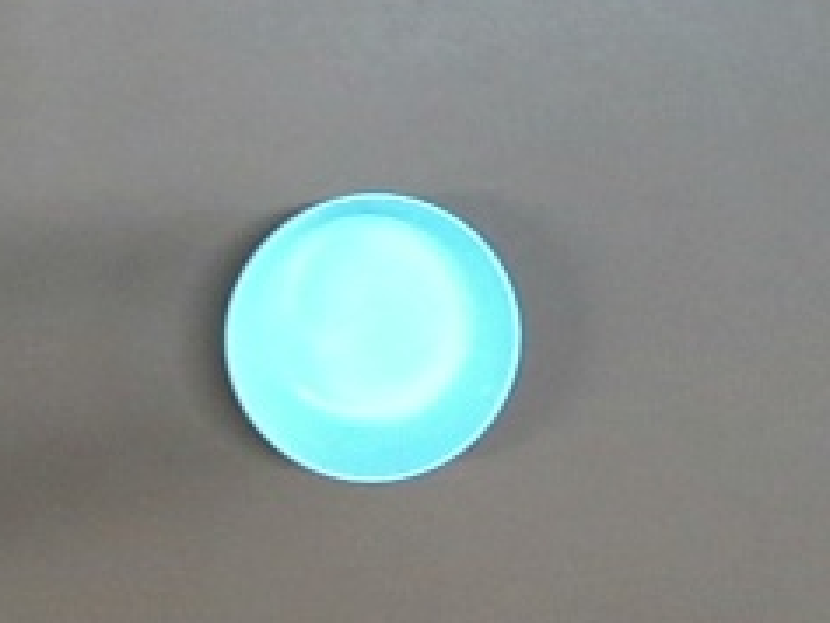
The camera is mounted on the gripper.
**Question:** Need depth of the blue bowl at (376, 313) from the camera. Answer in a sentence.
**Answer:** Seen from the camera, the blue bowl at (376, 313) lies at a depth of 59.1cm.

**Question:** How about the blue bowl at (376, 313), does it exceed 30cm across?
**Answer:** No

